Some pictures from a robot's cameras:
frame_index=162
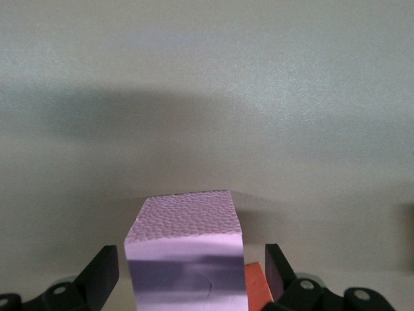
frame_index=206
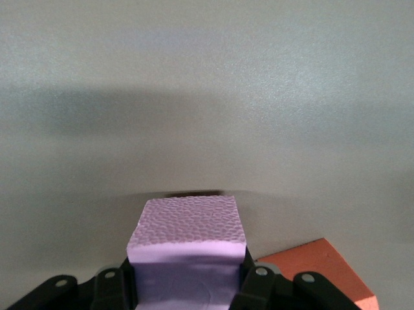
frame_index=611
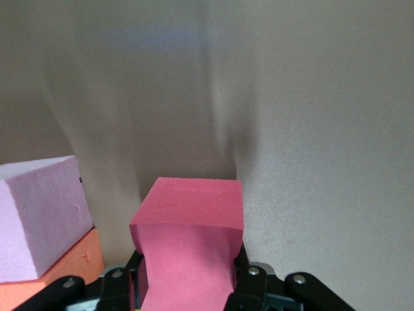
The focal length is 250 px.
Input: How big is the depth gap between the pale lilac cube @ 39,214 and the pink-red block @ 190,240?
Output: by 0.8 inches
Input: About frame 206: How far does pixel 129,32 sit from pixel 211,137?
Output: Just about 3.5 inches.
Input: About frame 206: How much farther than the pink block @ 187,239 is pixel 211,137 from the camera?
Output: It's 2.4 inches farther away.
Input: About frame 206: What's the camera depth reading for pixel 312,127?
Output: About 7.2 inches.
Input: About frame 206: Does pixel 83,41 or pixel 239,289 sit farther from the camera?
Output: That would be pixel 83,41.
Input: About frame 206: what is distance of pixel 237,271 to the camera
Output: Maybe 4.7 inches.
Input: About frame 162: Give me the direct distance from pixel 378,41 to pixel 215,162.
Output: Estimated: 5.2 inches.
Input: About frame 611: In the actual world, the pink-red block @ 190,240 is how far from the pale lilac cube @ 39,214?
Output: approx 3.7 inches
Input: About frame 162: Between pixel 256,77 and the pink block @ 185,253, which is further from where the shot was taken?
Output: Pixel 256,77, I'd say.
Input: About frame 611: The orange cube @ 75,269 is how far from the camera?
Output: Estimated at 6.6 inches.
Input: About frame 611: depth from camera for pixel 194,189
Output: About 6.2 inches.
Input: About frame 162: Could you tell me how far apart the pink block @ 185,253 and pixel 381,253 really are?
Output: Roughly 6.6 inches in a straight line.
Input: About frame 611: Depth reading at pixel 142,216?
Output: Approximately 5.1 inches.
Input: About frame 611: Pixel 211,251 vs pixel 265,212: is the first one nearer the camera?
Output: Yes.
